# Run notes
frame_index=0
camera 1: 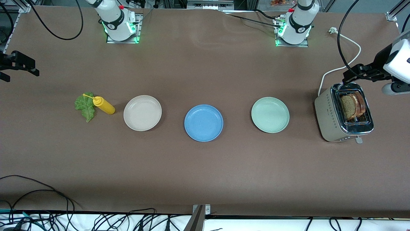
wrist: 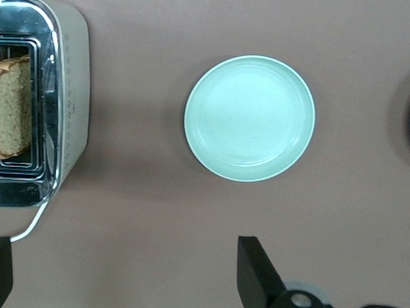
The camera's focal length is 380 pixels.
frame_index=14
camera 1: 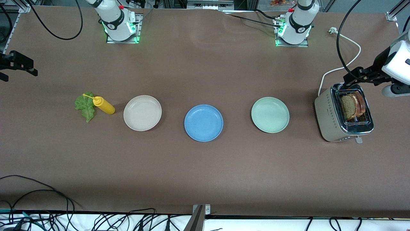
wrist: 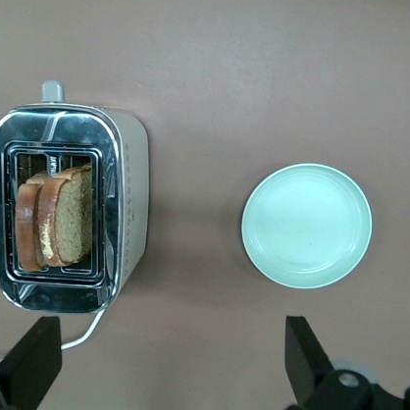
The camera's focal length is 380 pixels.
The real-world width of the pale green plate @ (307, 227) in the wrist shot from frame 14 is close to 200 mm.
